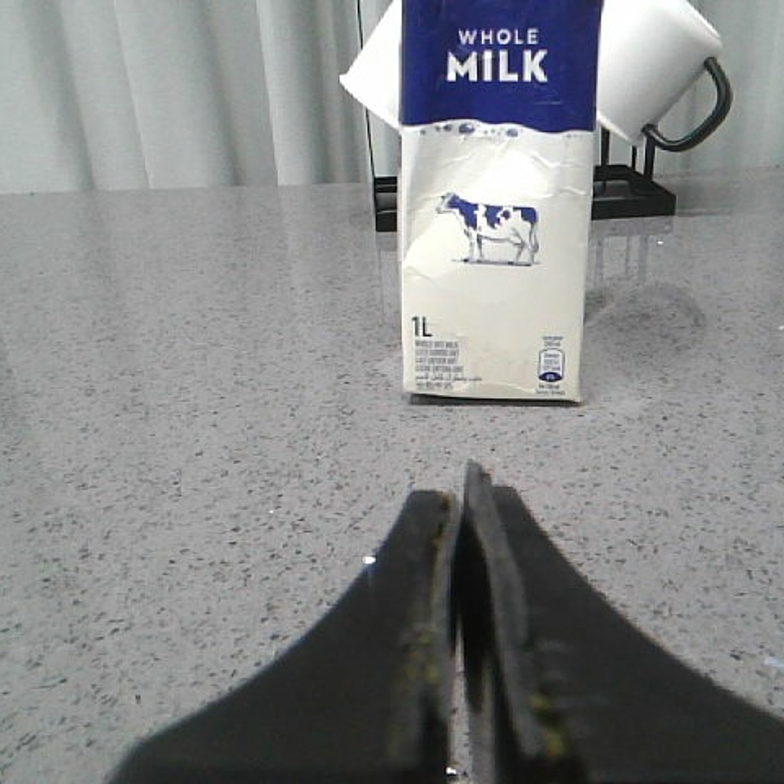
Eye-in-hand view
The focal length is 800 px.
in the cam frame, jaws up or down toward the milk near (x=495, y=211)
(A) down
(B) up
(B)

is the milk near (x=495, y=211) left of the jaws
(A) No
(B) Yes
(A)

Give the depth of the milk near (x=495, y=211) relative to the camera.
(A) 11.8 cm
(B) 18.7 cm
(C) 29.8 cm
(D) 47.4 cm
(C)

